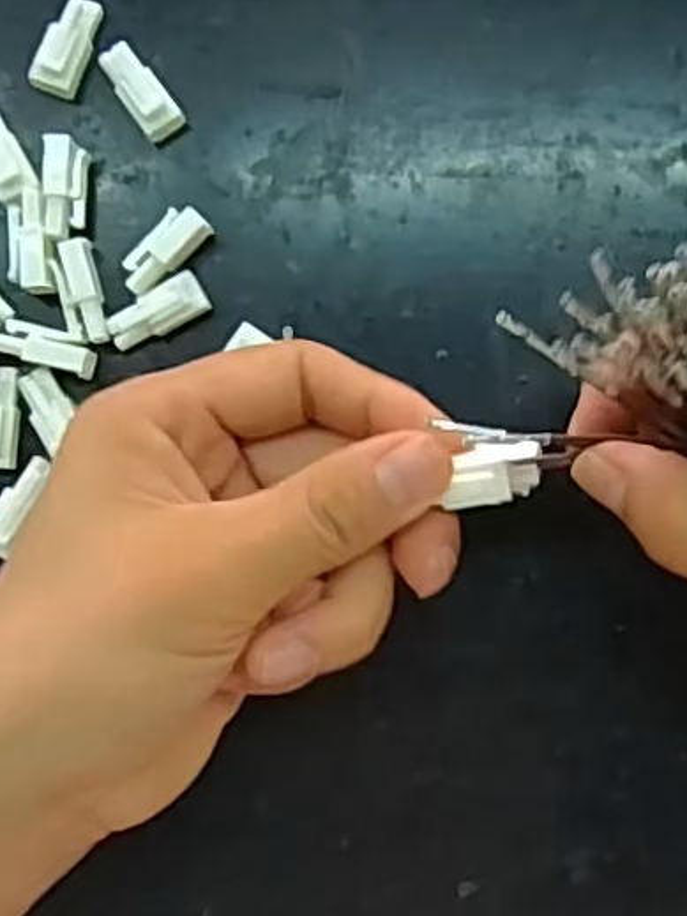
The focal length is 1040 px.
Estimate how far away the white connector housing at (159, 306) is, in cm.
25.4
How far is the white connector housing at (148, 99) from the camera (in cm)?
26.1
